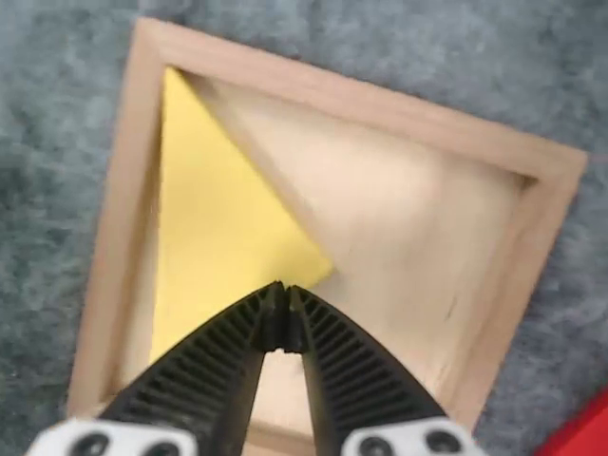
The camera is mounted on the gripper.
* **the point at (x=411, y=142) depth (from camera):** 12.1 cm
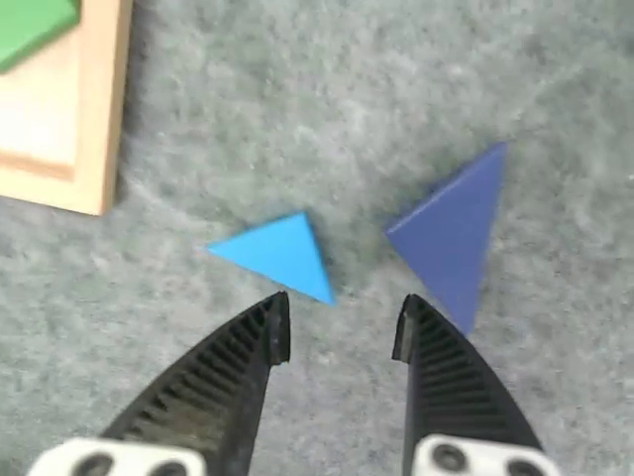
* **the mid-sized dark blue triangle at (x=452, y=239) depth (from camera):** 15.2 cm
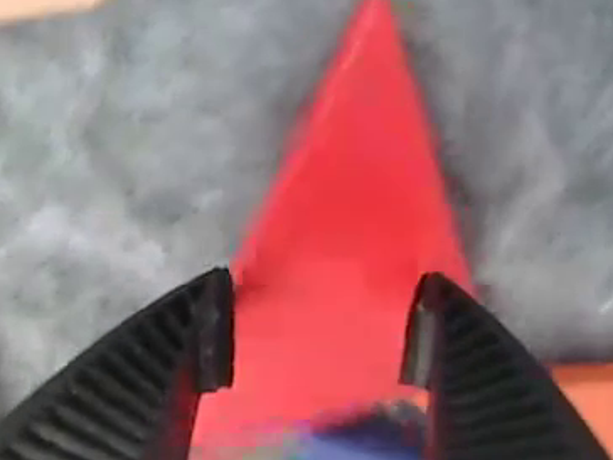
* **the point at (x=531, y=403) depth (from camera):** 9.8 cm
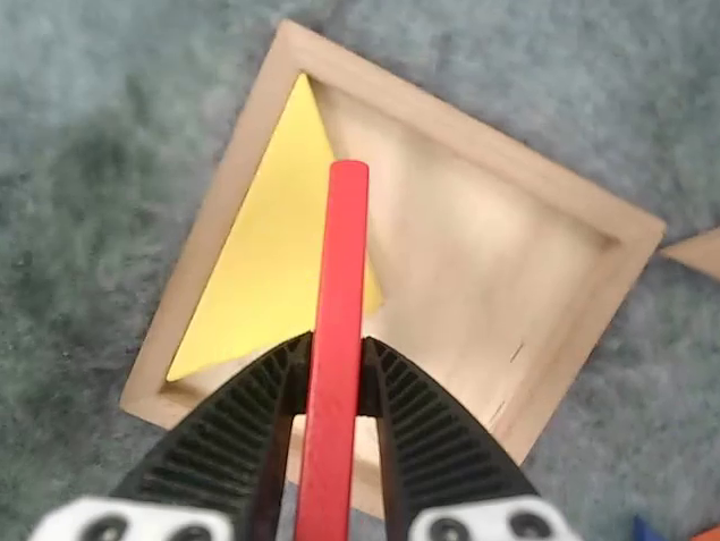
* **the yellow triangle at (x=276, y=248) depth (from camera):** 15.2 cm
